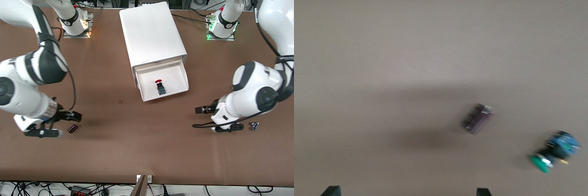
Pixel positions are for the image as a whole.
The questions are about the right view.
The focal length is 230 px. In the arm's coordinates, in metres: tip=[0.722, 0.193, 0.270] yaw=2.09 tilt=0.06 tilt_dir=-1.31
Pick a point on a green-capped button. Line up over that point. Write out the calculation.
Green-capped button: pixel (553, 152)
Spot straight below the gripper: (427, 125)
Offset right in the image ~ 0.226 m
Offset up in the image ~ -0.046 m
Image right, in the arm's axes = (cos(yaw), sin(yaw)) = (cos(2.09), sin(2.09)) = (-0.496, 0.868)
Image up, in the arm's axes = (-sin(yaw), cos(yaw)) = (-0.868, -0.496)
Move = offset right * image right + offset up * image up = 0.226 * (-0.496, 0.868) + (-0.046) * (-0.868, -0.496) = (-0.072, 0.219) m
Goal = tip + move = (0.722, 0.193) + (-0.072, 0.219) = (0.650, 0.412) m
Length of the move = sqrt((-0.072)**2 + 0.219**2) = 0.231 m
Lined up to begin with (within 0.02 m)? 0.231 >= 0.02, so no
